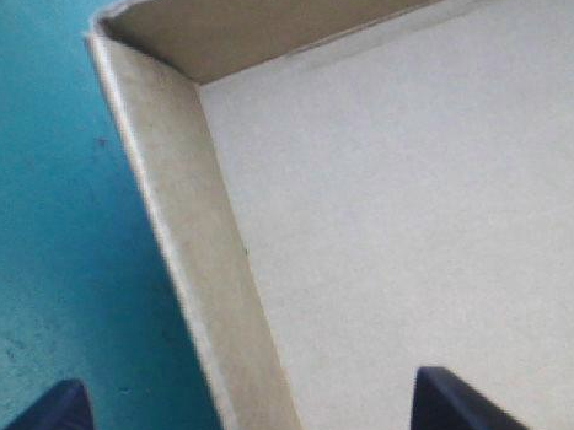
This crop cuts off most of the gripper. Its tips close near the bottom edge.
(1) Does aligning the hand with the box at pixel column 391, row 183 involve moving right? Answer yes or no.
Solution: Yes
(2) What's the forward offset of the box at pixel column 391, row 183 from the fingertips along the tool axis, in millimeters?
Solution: 126 mm
